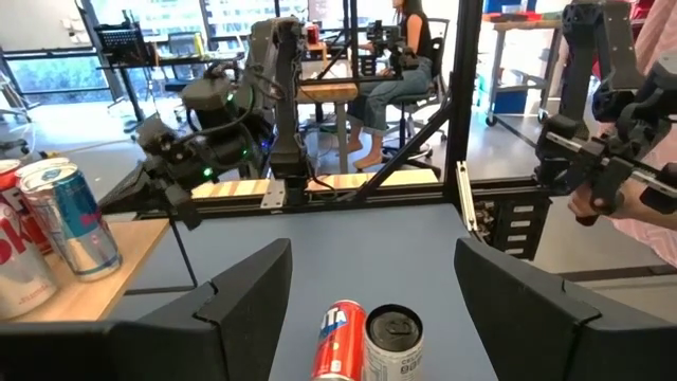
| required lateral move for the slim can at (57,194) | Left. |
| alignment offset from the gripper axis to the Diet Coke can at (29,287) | Left 13.2 inches, down 6.1 inches. |
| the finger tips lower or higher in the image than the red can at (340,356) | Higher. |
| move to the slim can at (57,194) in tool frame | Left 11.9 inches, down 2.5 inches, forward 9.0 inches. |
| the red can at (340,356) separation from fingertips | 12.6 inches. |
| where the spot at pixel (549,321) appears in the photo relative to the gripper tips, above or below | Below. |
